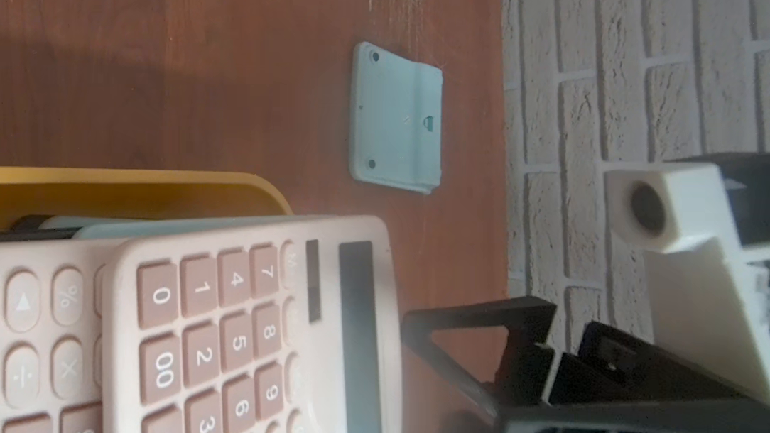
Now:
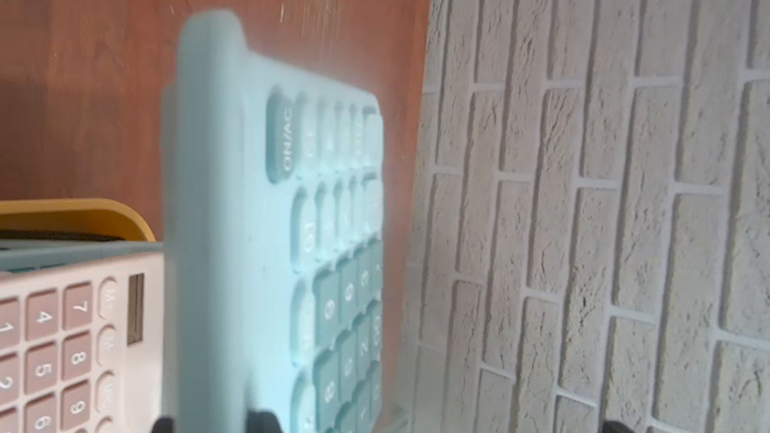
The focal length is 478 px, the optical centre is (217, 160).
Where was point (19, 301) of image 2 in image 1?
[211, 258]
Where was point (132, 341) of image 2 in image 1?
[313, 319]
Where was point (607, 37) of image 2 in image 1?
[712, 5]
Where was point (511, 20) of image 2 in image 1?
[593, 3]
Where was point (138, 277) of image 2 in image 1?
[313, 244]
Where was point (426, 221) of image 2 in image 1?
[522, 226]
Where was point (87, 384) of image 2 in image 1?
[277, 365]
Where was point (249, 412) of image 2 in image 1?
moved
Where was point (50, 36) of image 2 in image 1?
[165, 19]
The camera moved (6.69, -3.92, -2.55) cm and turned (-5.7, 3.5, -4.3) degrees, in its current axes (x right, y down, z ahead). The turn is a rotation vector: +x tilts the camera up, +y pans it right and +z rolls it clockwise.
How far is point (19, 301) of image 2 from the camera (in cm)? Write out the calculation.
In image 1: (211, 258)
Lens distortion: small, but non-square pixels can throw off triangulation
Depth ≈ 19.4 cm
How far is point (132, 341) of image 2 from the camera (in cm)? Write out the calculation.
In image 1: (313, 319)
Lens distortion: small, but non-square pixels can throw off triangulation
Depth ≈ 23.9 cm
